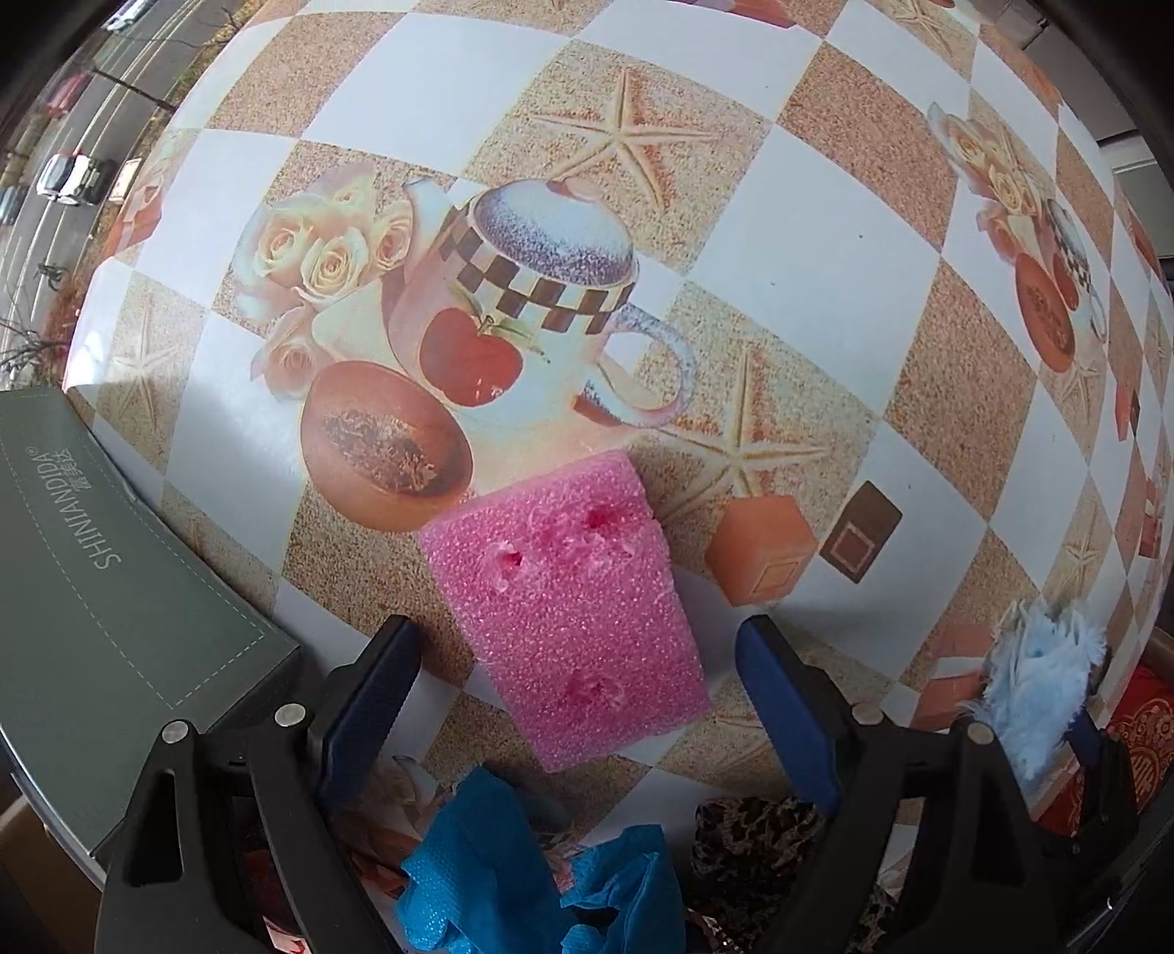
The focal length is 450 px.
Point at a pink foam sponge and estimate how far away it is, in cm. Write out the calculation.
Position in the image: (569, 613)
Edge pixels: (474, 656), (672, 574)
Apparent size = sqrt((672 - 474)^2 + (656 - 574)^2) = 214 px
Physical size: about 4.8 cm
Distance from the camera = focal length * physical size / apparent size = 450 * 4.8 / 214 = 10.1 cm
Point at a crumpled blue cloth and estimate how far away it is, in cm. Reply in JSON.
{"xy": [529, 865], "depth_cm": 9.8}
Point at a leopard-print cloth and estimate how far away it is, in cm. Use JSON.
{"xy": [748, 843], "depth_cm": 11.0}
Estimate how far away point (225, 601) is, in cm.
10.8
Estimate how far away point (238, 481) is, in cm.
11.1
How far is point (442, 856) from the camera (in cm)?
8.6
